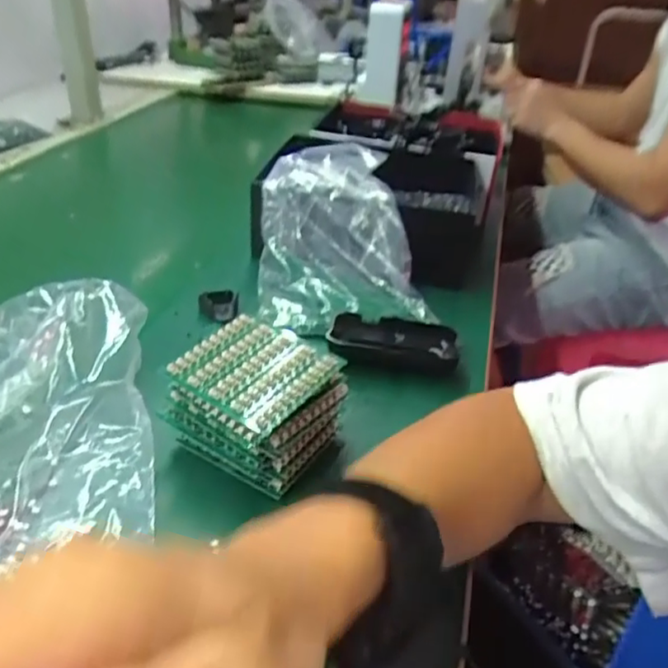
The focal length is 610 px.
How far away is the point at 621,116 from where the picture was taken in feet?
4.696

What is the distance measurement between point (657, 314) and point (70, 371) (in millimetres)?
1040

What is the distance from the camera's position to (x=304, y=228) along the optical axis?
1.970ft

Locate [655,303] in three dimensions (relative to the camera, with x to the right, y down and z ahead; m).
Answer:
(0.577, -0.054, 1.099)

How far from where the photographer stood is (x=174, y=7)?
1457mm

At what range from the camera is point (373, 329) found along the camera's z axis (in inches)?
21.47

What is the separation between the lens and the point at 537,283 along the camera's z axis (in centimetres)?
105.0

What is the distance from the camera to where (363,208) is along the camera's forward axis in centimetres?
60.1

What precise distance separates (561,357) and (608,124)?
61.2cm

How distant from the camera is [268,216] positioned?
0.625 meters

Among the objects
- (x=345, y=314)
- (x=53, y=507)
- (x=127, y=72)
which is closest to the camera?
(x=53, y=507)

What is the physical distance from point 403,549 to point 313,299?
361mm

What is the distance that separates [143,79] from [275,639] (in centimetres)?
192.2

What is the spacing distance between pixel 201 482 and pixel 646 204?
91.5cm

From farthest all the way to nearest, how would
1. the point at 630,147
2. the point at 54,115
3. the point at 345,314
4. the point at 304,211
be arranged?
the point at 630,147
the point at 54,115
the point at 304,211
the point at 345,314

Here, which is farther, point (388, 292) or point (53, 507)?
point (388, 292)

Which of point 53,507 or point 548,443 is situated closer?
point 548,443

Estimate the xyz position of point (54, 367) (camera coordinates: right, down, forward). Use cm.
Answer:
(-18.9, 2.3, 41.4)

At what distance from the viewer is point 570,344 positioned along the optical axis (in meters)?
1.147

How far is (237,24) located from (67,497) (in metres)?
1.641

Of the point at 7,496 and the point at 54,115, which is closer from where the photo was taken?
the point at 7,496

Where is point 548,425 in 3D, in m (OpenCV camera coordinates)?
(0.113, 0.048, 0.324)

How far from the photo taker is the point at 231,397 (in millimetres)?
369
